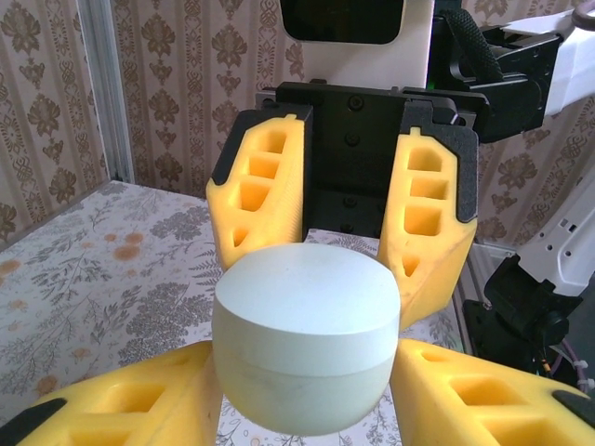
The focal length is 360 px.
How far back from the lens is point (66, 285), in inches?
approx. 20.2 in
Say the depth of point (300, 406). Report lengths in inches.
approx. 2.5 in
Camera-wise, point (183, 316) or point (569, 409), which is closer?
point (569, 409)
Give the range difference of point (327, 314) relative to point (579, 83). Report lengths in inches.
approx. -7.1 in
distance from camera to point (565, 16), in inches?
approx. 9.4 in
